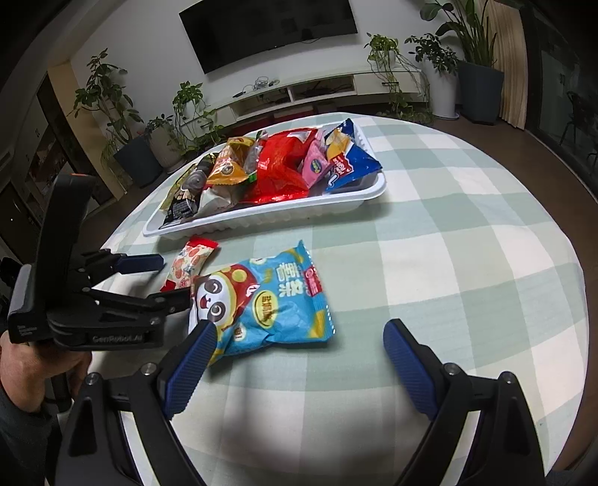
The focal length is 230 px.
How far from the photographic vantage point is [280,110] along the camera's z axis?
1.677 metres

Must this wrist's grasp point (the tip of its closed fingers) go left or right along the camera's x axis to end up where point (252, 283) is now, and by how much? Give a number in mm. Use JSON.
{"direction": "left", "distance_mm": 35}

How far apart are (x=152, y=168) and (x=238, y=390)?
2.585 metres

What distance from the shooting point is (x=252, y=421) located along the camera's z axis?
0.385 feet

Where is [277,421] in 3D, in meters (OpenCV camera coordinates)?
(-0.014, 0.102, 0.115)

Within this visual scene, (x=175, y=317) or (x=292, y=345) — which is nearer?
(x=292, y=345)

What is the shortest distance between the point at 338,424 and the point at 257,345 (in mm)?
72

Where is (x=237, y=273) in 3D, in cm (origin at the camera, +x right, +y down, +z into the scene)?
(-4.5, 1.2, 15.9)

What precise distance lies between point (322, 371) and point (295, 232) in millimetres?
127

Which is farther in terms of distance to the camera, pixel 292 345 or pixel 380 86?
pixel 380 86

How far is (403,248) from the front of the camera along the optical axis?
171mm

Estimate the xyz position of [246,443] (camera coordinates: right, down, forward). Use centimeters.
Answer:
(-3.5, 12.0, 10.7)

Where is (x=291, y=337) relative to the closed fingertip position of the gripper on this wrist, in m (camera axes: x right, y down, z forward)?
(-0.007, 0.012, 0.006)

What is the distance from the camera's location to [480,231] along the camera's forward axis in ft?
0.514

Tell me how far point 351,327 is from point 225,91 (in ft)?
7.647

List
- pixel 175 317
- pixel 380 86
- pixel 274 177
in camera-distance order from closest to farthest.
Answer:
pixel 175 317 → pixel 274 177 → pixel 380 86

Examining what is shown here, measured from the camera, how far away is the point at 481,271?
0.136 metres

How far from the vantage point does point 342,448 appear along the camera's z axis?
0.314 ft

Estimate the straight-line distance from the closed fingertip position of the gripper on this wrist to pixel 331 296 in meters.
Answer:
0.041

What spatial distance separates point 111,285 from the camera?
0.821 feet

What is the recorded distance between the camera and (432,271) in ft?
0.496

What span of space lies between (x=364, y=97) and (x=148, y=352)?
2312mm

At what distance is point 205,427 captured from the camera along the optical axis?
0.117 meters

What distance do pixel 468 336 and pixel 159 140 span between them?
2447 mm

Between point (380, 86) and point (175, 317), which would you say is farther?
point (380, 86)

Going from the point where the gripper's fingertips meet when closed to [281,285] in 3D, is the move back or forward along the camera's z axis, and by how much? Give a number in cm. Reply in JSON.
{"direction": "forward", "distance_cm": 2.5}

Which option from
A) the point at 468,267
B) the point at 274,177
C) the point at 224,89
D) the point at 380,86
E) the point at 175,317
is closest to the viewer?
the point at 468,267
